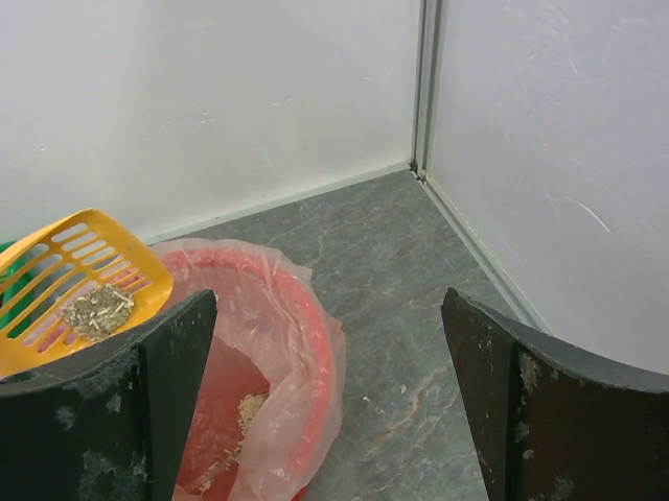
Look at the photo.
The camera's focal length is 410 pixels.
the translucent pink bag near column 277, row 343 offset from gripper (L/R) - 4.6 centimeters left.
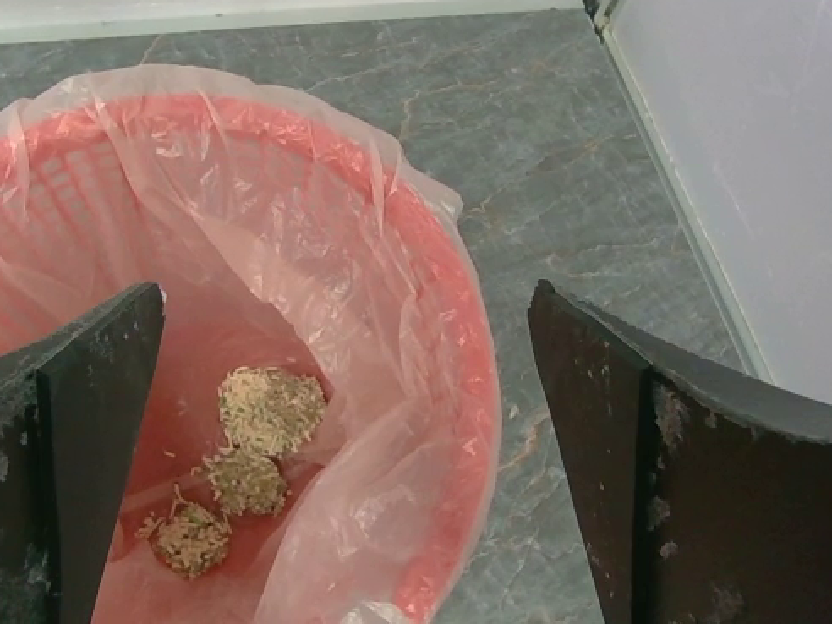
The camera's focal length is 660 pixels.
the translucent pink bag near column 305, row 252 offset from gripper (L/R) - 1.9 centimeters left.
